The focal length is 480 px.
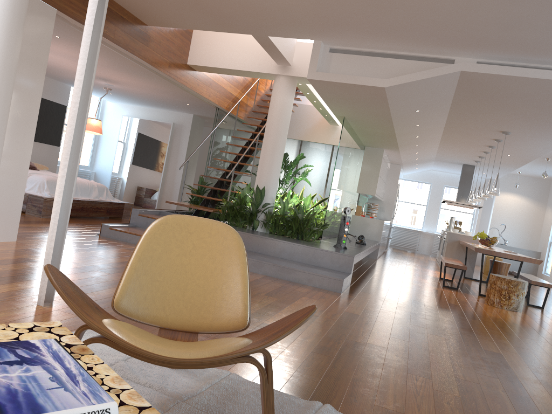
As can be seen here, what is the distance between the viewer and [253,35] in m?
5.62

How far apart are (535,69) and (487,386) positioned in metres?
3.34

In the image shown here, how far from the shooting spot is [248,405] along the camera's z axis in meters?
2.02

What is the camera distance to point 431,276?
858 centimetres

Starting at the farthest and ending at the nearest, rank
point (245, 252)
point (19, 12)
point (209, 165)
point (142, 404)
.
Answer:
1. point (209, 165)
2. point (19, 12)
3. point (245, 252)
4. point (142, 404)

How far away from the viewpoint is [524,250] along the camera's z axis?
12814 mm

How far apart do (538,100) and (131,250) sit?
194 inches

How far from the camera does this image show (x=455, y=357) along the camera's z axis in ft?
11.2

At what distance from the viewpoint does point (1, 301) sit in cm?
278

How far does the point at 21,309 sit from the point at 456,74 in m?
4.53

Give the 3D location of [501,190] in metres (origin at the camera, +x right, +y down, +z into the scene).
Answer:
(6.33, -0.48, 13.41)

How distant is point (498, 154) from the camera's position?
947cm

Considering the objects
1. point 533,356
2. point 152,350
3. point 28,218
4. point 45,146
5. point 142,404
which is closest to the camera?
point 142,404

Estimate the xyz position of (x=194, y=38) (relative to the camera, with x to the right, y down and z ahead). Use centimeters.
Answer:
(-121, -249, 706)

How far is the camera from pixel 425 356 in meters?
3.31

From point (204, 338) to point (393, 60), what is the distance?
151 inches

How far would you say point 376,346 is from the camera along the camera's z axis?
3.31m

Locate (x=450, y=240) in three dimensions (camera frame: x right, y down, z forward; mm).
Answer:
(3539, 682, 9670)

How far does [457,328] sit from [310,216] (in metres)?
2.58

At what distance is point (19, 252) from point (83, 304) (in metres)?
3.04

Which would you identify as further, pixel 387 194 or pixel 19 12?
pixel 387 194

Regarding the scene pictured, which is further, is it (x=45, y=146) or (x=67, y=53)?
(x=45, y=146)
